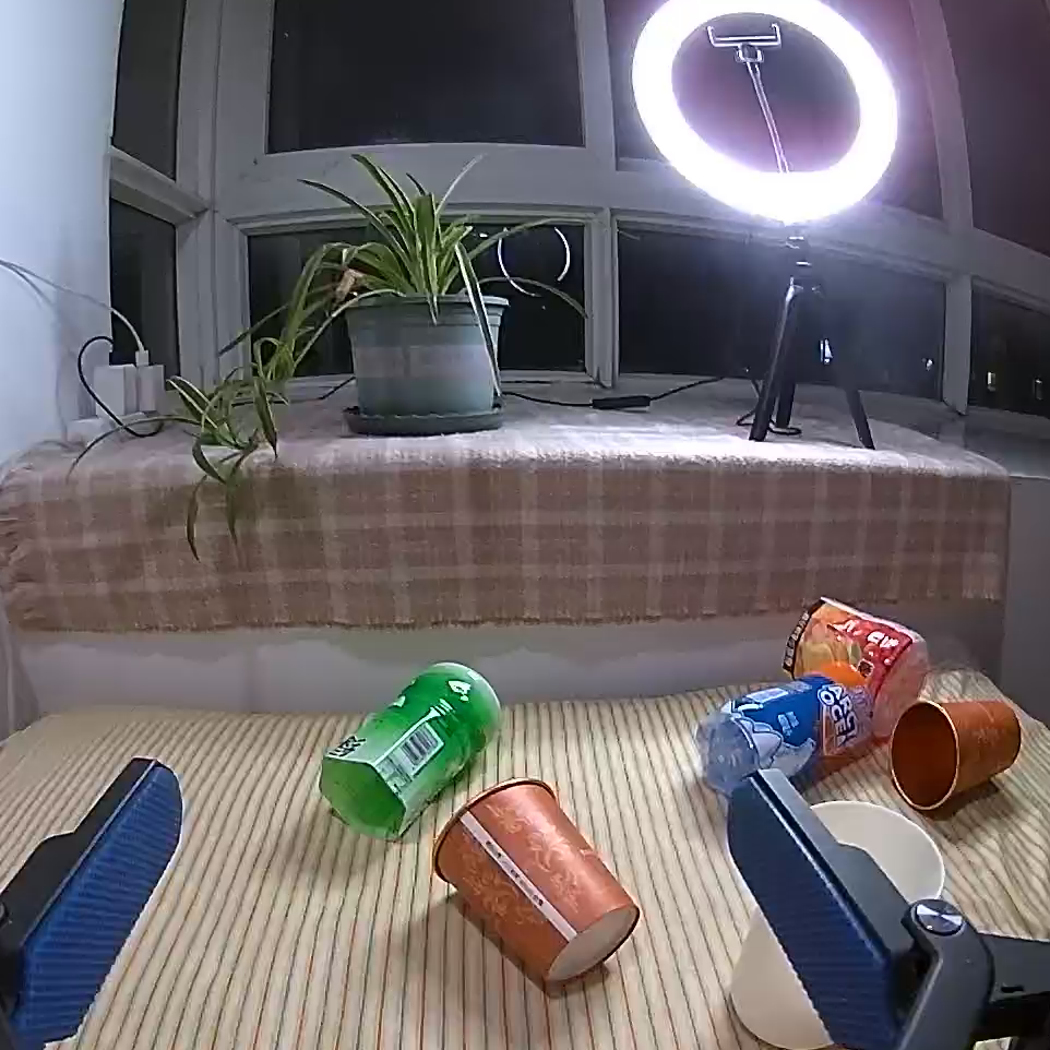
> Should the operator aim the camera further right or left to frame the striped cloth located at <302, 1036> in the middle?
left
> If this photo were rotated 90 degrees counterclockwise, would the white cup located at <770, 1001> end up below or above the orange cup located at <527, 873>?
above
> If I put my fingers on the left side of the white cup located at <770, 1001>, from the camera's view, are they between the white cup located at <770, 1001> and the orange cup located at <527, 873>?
yes
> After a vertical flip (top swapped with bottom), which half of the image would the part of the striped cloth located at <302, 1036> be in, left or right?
left
